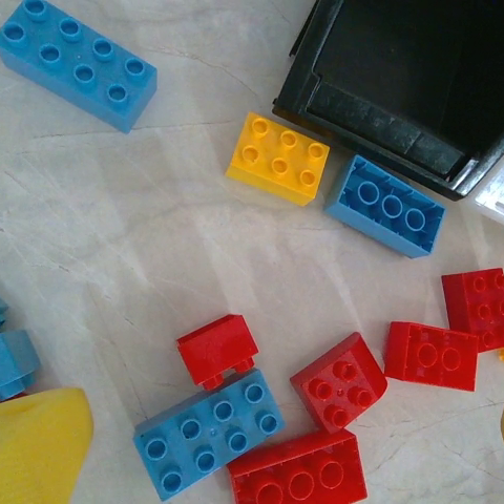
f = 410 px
**From the camera's viewpoint, on which side of the light blue brick seen at <210, 431> is the flat red brick seen at <297, 475> not located: left or right?**
left

**Sweeping your gaze down the frame from its upper edge, which would you notice first, the curved red brick seen at <339, 380> or the yellow brick seen at <278, 158>?**
the yellow brick

**If the black bin seen at <425, 74> is the target, which direction of camera turn would worsen the aim, right or left?**
left

**With the gripper at the image centre, which of its sides is less likely to bump the black bin seen at <425, 74>, right or left?**
left

